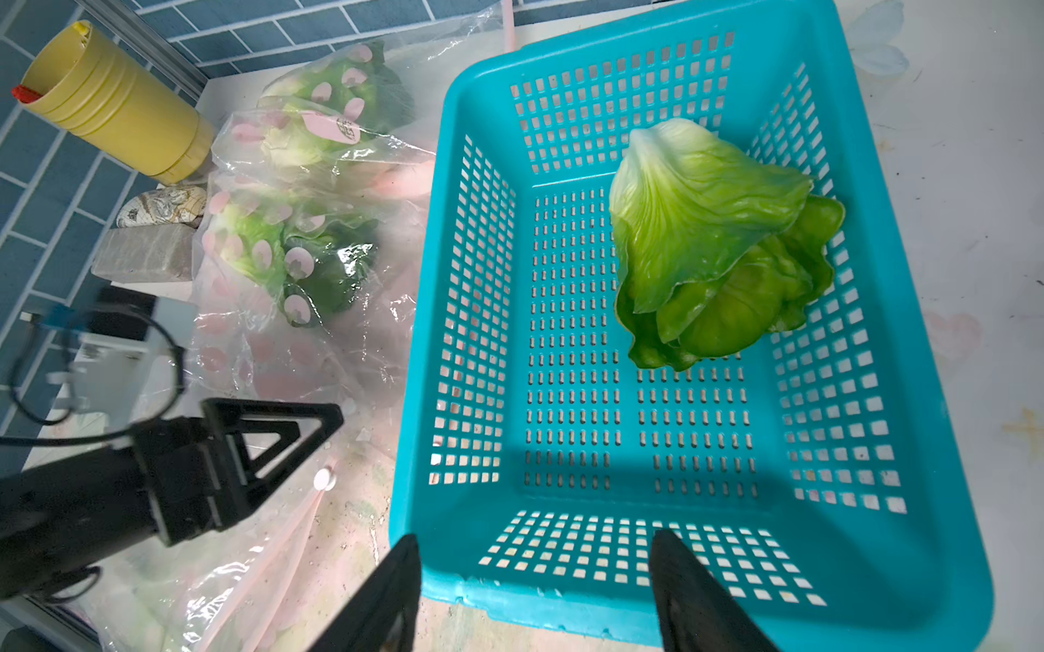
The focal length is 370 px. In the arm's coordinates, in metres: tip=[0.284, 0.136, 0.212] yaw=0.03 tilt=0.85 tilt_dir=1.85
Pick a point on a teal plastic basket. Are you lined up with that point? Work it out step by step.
Teal plastic basket: at (784, 451)
Going straight down, the gripper lands at: (600, 506)
Gap right in the picture ≈ 0.122 m
Gap up in the picture ≈ 0.033 m
Picture right, in the arm's axes = (cos(yaw), sin(yaw)) = (cos(0.03), sin(0.03)) = (1.000, 0.030)
Picture up, in the arm's axes = (-sin(yaw), cos(yaw)) = (-0.030, 1.000)
Move = gap right × picture right + gap up × picture up = 0.122 × (1.000, 0.030) + 0.033 × (-0.030, 1.000) = (0.121, 0.037) m
New position = tip + move = (0.284, 0.136) + (0.121, 0.037) = (0.405, 0.173) m
Distance to move = √(0.121² + 0.037²) = 0.127 m
Lined up (within 0.02 m)? 0.127 ≥ 0.02, so no
